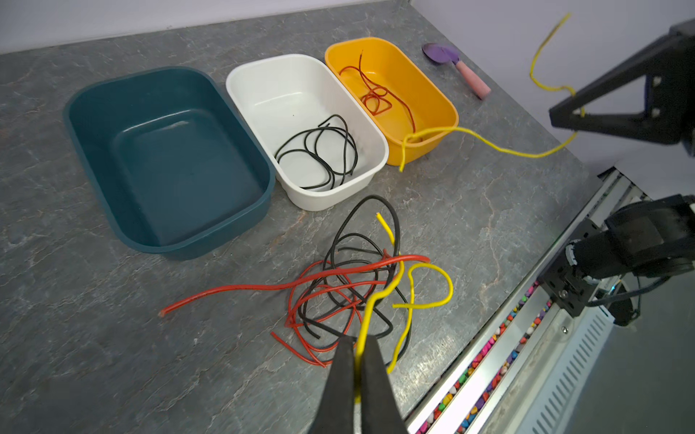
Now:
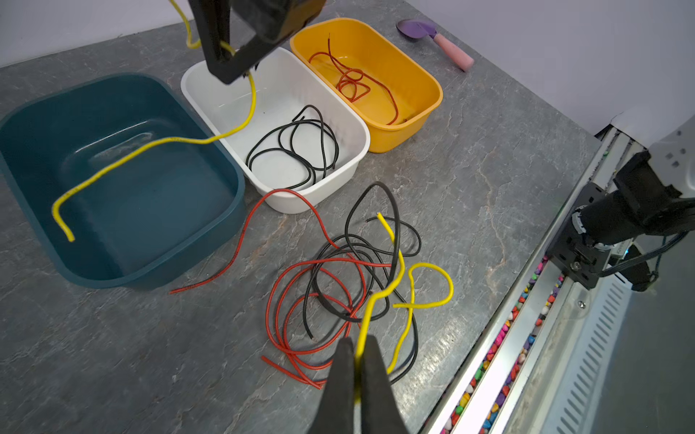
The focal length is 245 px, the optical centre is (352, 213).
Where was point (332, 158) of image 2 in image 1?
[351, 165]
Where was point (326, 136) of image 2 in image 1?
[348, 144]
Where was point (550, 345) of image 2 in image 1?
[530, 362]
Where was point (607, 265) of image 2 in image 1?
[593, 297]
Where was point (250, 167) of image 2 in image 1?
[279, 164]
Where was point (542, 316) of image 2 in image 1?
[527, 335]
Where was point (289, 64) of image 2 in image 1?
[320, 73]
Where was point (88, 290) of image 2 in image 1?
[128, 254]
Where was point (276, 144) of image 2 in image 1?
[302, 146]
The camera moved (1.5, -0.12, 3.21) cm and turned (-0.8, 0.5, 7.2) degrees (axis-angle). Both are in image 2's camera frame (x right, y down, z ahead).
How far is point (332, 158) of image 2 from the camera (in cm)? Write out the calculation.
Same point in image 1: (351, 165)
Lens distortion: small
Without the rotation = (351, 165) rotated by (0.8, -0.5, -7.2) degrees = (343, 162)
Disparity in x = 343 - 332 = 11 px
Pixels from centre = 343 - 352 = -9 px
Depth = (focal length * move right - pixels from centre * move ahead) / disparity = (245 * 1.5 - (-9) * 3.21) / 11 = (367.5 - (-28.89)) / 11 = 396.39 / 11 = 36.0 cm
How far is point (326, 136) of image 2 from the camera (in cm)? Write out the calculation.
Same point in image 1: (348, 144)
Lens distortion: small
Without the rotation = (348, 144) rotated by (0.8, -0.5, -7.2) degrees = (337, 141)
Disparity in x = 337 - 326 = 11 px
Pixels from centre = 337 - 352 = -15 px
Depth = (focal length * move right - pixels from centre * move ahead) / disparity = (245 * 1.5 - (-15) * 3.21) / 11 = (367.5 - (-48.15)) / 11 = 415.65 / 11 = 37.8 cm
